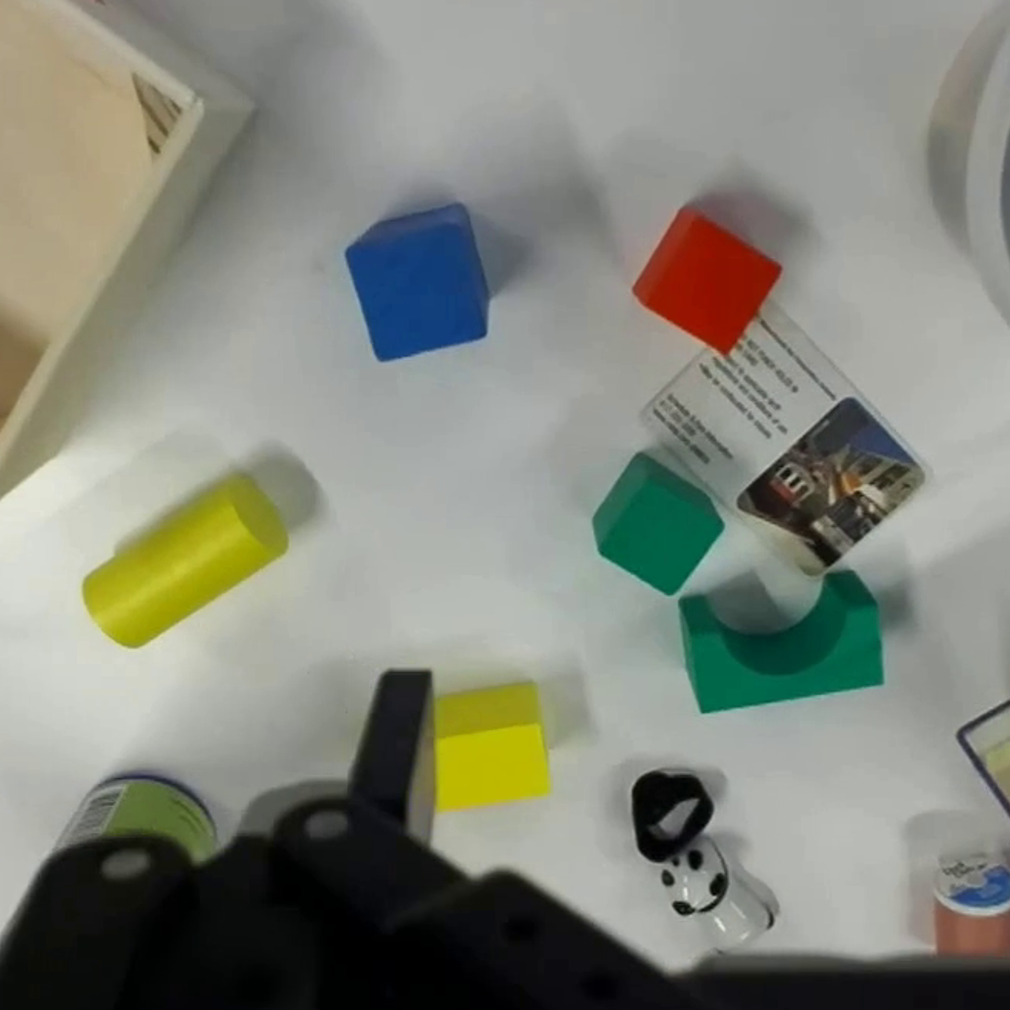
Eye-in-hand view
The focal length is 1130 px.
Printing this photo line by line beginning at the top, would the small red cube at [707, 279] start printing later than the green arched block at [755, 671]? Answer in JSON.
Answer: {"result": "no"}
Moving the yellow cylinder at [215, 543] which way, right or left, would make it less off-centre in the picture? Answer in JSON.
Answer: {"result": "right"}
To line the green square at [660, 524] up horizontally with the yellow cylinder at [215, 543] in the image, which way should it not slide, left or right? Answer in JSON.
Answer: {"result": "right"}
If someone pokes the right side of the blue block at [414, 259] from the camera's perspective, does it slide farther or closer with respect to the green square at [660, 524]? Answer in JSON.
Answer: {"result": "farther"}
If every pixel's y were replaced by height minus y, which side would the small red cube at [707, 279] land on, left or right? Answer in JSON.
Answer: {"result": "right"}
